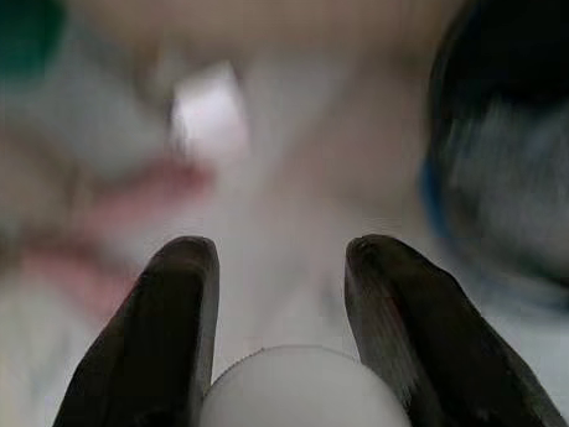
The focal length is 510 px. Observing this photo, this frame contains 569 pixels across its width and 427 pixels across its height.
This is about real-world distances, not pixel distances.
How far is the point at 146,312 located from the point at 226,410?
0.017 meters

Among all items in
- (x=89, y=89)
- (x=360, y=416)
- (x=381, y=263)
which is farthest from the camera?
(x=89, y=89)

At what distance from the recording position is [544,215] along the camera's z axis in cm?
41.6

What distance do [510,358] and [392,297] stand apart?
0.056 ft

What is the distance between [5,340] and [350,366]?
2.782 ft

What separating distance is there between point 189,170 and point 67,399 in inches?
26.98

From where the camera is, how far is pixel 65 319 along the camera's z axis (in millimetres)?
747

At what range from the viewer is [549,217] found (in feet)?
1.362

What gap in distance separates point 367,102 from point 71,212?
449mm

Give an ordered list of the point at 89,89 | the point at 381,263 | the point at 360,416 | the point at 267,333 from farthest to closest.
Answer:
the point at 89,89
the point at 267,333
the point at 381,263
the point at 360,416

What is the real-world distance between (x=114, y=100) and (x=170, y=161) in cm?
16.9

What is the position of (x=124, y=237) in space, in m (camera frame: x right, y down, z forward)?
(-0.249, 0.036, 0.758)

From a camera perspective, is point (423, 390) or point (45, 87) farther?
point (45, 87)

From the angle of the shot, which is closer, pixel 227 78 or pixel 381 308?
pixel 381 308

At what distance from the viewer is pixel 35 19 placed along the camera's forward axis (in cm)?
78.1

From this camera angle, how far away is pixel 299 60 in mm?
773

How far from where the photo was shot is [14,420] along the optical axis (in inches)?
28.92

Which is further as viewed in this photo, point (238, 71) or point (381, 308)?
point (238, 71)

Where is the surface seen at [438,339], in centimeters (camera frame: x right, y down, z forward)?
(1.9, 1.6, 6.5)

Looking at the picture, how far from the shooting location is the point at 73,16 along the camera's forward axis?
84.4cm

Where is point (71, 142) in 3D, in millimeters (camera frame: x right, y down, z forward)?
(-356, -118, 806)

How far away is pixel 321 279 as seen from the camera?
2.210 feet

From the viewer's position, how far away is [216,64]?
77.8 centimetres
